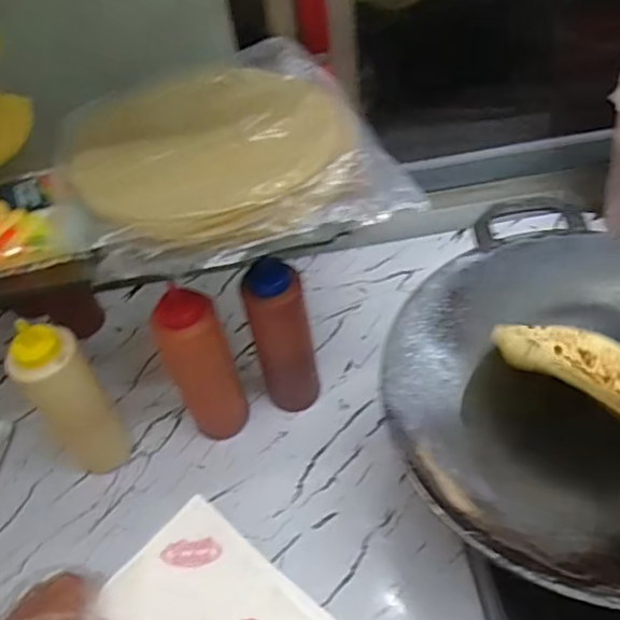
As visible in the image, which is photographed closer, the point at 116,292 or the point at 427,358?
the point at 427,358

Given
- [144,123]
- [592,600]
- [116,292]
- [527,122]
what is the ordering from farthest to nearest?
[527,122], [116,292], [144,123], [592,600]

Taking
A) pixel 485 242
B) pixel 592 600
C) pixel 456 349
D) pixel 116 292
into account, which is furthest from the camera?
pixel 116 292

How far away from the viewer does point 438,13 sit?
33.92 inches

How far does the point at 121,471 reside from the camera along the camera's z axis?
67.8cm

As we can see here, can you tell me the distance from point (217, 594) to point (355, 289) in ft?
1.266

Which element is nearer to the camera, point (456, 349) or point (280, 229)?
point (280, 229)

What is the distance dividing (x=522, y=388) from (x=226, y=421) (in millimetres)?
303

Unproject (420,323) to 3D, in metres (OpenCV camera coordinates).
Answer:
(0.099, 0.012, 0.573)

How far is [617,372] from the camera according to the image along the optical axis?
52.0cm

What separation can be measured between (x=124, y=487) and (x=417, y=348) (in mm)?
339

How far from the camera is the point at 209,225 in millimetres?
448

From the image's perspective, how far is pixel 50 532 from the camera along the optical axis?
0.648 meters

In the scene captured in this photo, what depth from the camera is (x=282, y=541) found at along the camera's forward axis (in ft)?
1.967

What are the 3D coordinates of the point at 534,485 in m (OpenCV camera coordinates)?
(0.167, 0.131, 0.476)

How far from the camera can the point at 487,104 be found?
93.6cm

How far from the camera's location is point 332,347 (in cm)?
73.9

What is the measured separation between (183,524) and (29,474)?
0.204m

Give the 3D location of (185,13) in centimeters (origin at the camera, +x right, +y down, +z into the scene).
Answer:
(-12.6, -30.1, 65.2)

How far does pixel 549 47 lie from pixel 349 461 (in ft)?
2.090

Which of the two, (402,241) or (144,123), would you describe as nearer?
(144,123)

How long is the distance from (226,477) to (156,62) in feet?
1.410

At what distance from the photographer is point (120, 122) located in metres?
0.511
